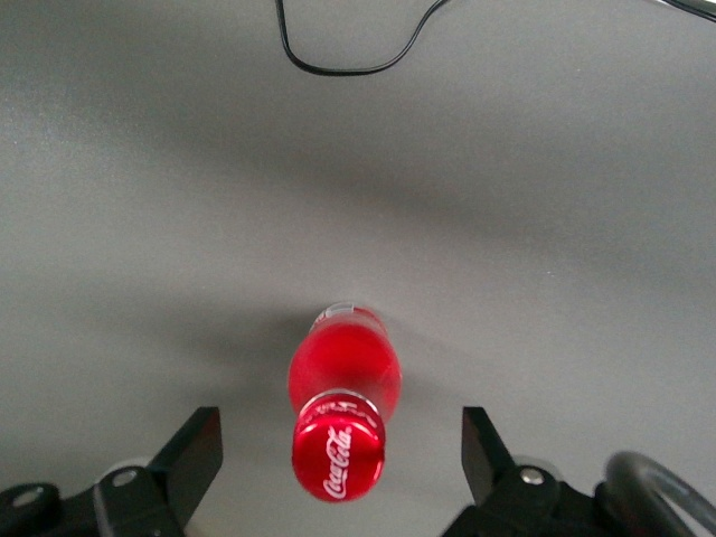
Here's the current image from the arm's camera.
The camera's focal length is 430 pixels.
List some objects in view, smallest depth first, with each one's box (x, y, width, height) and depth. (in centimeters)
- red Coca-Cola bottle: [289, 303, 113, 199]; 16.4 cm
- black cable: [275, 0, 175, 77]; 30.3 cm

